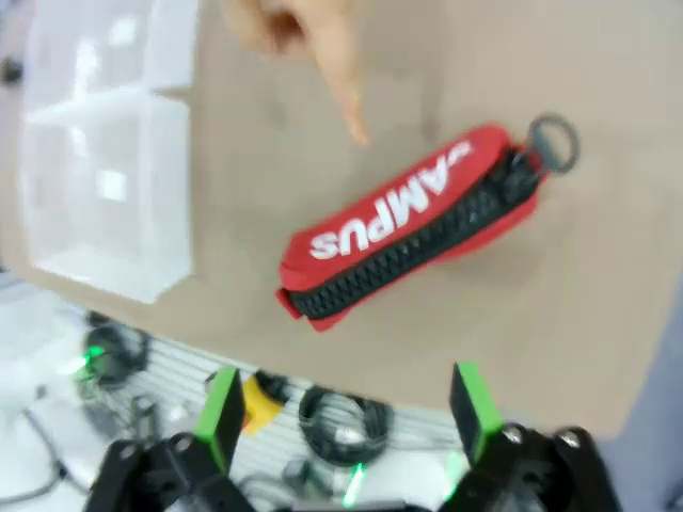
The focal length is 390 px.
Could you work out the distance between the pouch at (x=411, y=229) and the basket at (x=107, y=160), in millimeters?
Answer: 420 millimeters
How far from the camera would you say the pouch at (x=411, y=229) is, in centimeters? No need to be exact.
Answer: 23 centimeters
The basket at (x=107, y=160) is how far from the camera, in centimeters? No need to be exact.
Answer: 43 centimeters
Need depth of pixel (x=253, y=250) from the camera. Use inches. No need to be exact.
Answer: 15 inches
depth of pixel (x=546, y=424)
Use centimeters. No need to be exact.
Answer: 33 centimeters
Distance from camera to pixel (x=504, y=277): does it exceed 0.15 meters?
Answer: yes
